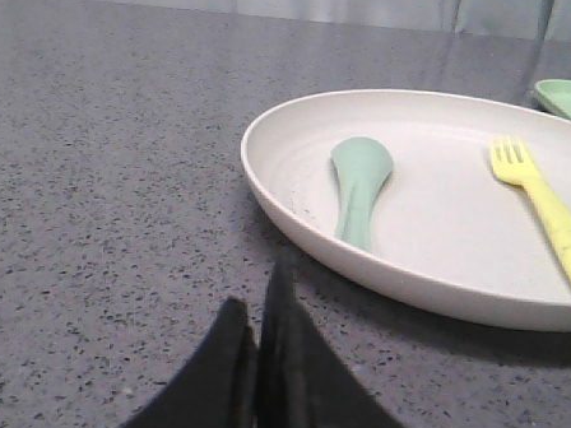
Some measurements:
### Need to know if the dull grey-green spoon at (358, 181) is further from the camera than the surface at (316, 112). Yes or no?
no

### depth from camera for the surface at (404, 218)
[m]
0.318 m

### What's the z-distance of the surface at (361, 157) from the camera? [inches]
13.5 in

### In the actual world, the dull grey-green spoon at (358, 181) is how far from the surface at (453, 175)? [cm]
7.4 cm

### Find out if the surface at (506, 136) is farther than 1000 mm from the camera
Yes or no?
no

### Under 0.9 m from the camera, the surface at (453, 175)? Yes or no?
yes

